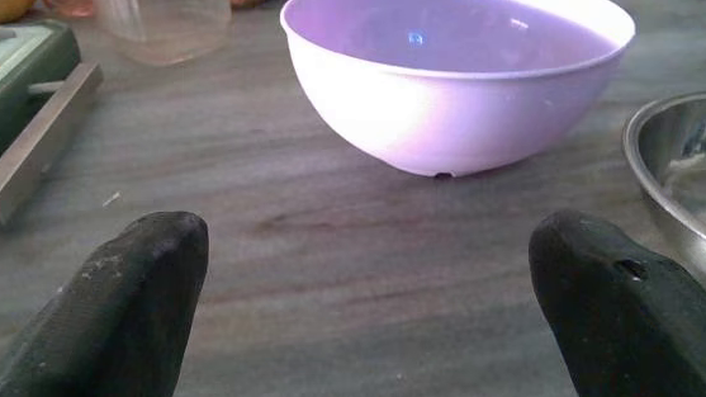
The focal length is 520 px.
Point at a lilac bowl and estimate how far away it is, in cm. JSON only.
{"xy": [464, 97], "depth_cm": 16.3}
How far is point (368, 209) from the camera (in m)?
0.189
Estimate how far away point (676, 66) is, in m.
0.296
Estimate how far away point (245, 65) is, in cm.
30.3
